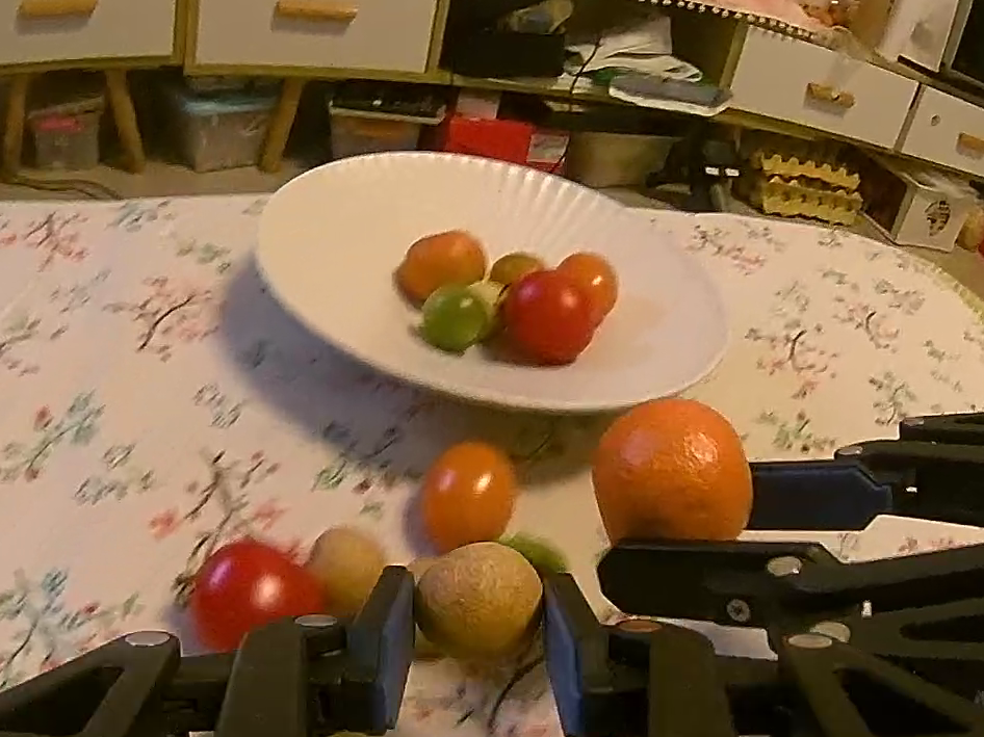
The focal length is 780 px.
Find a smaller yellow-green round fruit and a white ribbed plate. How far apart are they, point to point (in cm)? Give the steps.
Smaller yellow-green round fruit: pixel (478, 594), depth ≈ 14.2 cm
White ribbed plate: pixel (334, 237), depth ≈ 33.8 cm
Difference across the image ≈ 12.9 cm
Depth difference = 33.8 - 14.2 = 19.6 cm
Distance = √(difference across the image² + depth difference²) = √(12.9² + 19.6²) = 23.5 cm
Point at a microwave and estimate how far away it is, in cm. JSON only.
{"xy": [958, 22], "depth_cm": 118.9}
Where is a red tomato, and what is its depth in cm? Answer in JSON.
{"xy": [248, 584], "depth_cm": 19.6}
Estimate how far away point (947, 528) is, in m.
0.29
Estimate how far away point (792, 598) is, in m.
0.13
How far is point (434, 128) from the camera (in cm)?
121.4
